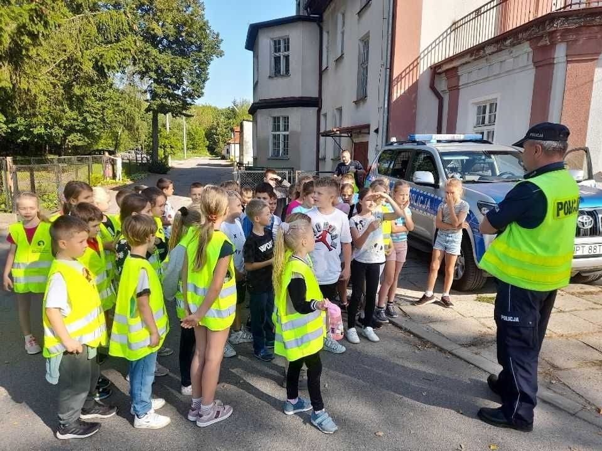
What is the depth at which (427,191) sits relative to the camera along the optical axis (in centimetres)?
663

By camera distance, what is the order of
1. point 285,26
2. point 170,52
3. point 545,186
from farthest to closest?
point 170,52 → point 285,26 → point 545,186

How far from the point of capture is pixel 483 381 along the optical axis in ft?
11.8

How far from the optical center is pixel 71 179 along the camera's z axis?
1472 centimetres

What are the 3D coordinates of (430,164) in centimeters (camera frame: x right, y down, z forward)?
(210, -98, 674)

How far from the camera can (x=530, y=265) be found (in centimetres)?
283

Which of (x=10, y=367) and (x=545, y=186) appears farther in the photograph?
(x=10, y=367)

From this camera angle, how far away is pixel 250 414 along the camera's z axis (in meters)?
3.10

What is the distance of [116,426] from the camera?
2.95m

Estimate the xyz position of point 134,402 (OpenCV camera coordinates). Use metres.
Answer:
(-1.16, 1.24, 2.91)

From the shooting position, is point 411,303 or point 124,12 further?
point 124,12

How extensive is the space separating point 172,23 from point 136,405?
1105 inches

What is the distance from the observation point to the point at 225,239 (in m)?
2.81

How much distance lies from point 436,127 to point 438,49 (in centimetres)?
224

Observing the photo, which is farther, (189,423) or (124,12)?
(124,12)

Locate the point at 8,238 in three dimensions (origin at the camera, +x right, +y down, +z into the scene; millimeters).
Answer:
(-2701, 116, 3850)

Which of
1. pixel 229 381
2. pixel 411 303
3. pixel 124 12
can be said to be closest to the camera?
pixel 229 381

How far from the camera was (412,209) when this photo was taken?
7053 millimetres

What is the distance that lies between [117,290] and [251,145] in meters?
47.0

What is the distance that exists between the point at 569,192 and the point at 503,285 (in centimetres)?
76

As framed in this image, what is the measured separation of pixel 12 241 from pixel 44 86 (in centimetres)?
768

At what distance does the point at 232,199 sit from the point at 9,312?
3.55 m

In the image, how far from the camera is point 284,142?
20.8 metres
